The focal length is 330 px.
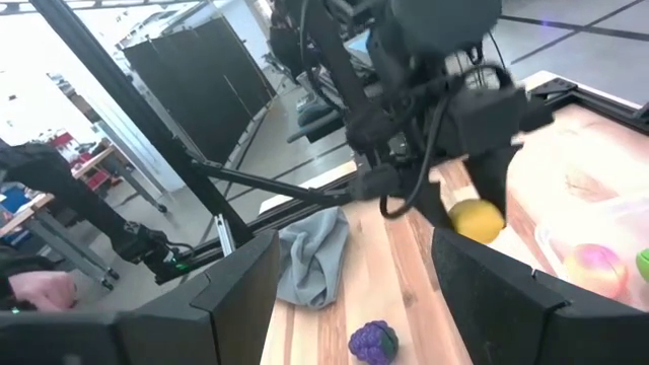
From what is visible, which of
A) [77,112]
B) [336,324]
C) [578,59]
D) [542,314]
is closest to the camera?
[542,314]

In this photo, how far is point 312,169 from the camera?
10.039 ft

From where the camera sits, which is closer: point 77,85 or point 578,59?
point 578,59

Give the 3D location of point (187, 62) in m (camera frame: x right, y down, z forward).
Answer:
(-1.716, -1.517, 4.066)

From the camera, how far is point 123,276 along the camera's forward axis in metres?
3.245

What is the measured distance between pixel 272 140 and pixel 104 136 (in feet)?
6.841

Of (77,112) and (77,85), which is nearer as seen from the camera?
(77,85)

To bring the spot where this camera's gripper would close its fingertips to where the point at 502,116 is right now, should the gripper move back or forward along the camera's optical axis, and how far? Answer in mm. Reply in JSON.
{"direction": "forward", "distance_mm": 118}

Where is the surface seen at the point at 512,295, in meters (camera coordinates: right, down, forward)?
(0.038, 0.023, 0.067)

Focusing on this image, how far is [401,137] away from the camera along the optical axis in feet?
0.967

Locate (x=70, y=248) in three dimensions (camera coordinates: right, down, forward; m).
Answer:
(-2.355, 0.594, 3.013)

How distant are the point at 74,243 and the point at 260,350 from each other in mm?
3799

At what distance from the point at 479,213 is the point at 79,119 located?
4.971m

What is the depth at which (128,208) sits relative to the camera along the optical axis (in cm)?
480.3

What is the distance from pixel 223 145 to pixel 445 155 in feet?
14.271

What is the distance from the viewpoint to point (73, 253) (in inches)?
118.48

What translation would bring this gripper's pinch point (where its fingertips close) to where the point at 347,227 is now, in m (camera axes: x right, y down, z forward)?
(0.029, 0.059, 0.490)

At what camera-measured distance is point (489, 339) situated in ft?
0.250

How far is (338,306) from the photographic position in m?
0.503

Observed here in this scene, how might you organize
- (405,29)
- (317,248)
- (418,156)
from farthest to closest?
(317,248) → (418,156) → (405,29)

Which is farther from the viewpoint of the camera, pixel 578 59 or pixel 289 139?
pixel 578 59

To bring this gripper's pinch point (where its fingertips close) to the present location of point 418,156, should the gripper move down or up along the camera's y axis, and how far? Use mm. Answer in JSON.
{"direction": "up", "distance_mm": 42}

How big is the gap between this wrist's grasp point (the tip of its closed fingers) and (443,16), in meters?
0.165

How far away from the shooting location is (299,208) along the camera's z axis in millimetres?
772

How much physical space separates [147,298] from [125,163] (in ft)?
7.248

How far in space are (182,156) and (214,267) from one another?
644 millimetres

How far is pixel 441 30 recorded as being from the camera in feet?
0.674
